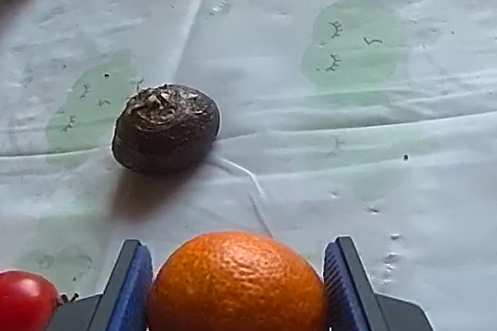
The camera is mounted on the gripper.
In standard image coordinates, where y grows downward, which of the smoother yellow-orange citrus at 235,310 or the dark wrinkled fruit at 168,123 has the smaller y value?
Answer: the dark wrinkled fruit
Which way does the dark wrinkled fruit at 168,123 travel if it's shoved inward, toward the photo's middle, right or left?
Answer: right
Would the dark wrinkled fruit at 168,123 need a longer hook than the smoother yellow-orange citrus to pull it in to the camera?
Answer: yes
